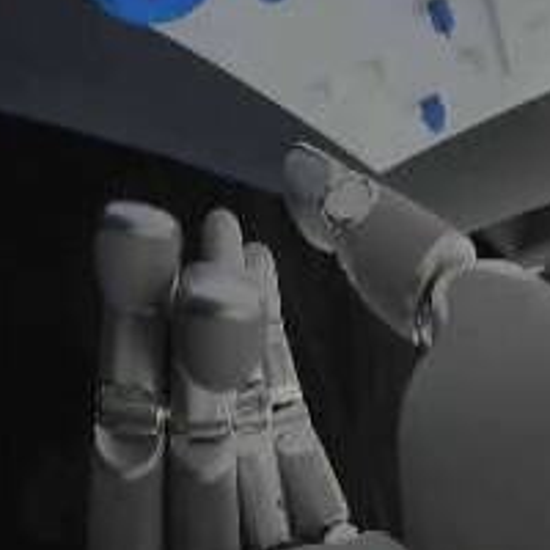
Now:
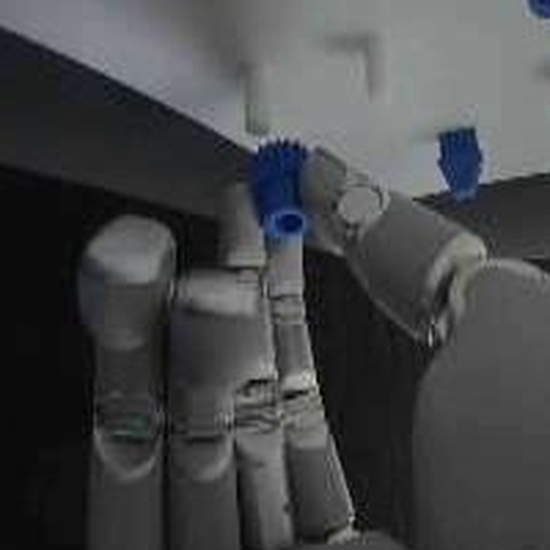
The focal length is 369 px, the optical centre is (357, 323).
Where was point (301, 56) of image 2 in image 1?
[347, 73]
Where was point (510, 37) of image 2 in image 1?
[439, 43]
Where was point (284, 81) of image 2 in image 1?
[339, 87]
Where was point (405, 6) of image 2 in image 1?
[390, 43]
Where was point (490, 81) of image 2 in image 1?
[438, 66]
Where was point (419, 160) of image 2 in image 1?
[413, 124]
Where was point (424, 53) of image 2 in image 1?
[402, 61]
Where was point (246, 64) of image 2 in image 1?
[322, 81]
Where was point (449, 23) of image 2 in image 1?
[410, 45]
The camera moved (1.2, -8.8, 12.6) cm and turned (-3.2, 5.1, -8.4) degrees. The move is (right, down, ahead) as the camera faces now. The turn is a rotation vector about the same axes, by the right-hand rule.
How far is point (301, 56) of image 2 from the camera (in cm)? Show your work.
In image 1: (347, 73)
Lens distortion: too large to triangulate
Depth ≈ 10.8 cm
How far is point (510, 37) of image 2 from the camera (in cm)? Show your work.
In image 1: (439, 43)
Lens distortion: too large to triangulate
Depth ≈ 10.1 cm
